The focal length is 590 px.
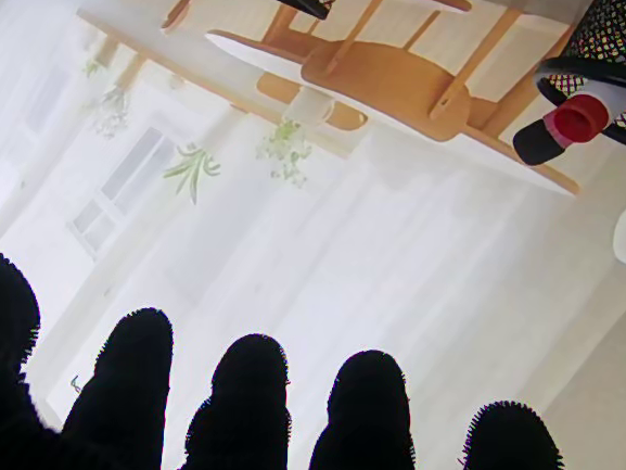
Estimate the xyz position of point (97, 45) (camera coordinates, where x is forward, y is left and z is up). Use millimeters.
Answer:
(744, 284, 250)

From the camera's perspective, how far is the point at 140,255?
1.899ft

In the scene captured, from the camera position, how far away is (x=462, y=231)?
1.485 ft

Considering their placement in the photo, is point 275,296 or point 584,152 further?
point 275,296

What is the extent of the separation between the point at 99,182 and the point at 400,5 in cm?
37.4

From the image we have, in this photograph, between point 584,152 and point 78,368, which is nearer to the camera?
point 584,152

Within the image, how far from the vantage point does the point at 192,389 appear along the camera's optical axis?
501mm

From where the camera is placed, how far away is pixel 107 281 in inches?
23.08

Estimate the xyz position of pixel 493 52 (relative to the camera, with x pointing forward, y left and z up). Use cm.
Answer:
(49.1, -13.8, 14.4)

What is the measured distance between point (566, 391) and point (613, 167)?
0.153 m

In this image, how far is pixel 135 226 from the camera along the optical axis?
23.59 inches

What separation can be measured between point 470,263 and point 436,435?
12.1 centimetres

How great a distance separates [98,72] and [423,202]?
0.484 metres

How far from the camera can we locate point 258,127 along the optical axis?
1.867 feet

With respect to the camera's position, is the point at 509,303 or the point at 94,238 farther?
the point at 94,238

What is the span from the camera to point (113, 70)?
2.378 ft

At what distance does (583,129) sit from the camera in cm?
19.8

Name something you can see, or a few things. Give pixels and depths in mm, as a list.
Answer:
- red-capped marker [574,124]: 199 mm
